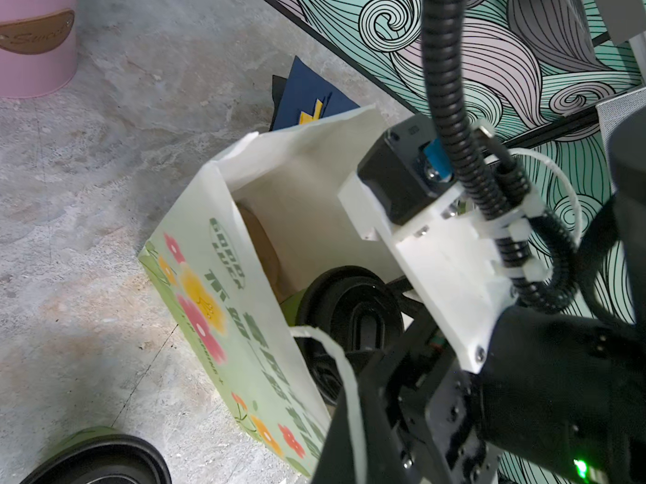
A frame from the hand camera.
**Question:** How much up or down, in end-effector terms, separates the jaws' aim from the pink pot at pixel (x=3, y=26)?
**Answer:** up by 10.1 centimetres

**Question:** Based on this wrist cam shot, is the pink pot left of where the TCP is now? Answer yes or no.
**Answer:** yes

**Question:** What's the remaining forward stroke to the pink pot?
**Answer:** about 18.8 centimetres

